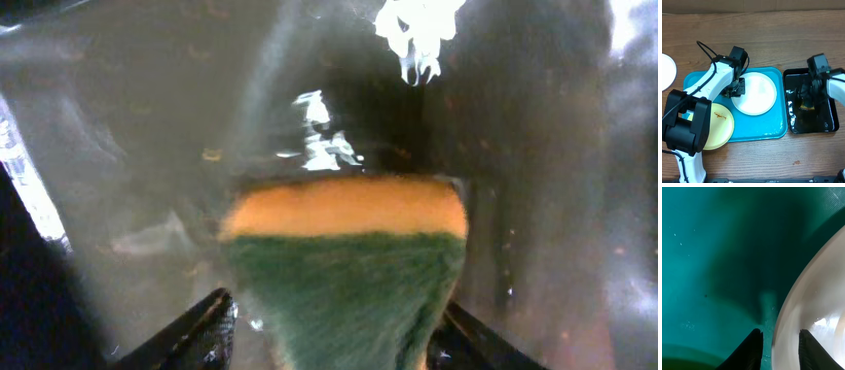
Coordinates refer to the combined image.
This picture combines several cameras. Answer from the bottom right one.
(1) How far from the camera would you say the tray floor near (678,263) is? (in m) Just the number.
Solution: 0.10
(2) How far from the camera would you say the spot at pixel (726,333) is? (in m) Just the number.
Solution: 0.12
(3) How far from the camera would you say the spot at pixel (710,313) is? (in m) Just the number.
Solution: 0.11
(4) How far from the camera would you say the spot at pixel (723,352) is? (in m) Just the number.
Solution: 0.13
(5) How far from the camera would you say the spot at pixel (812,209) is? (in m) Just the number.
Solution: 0.08
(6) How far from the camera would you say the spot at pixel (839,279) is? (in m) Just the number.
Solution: 0.08
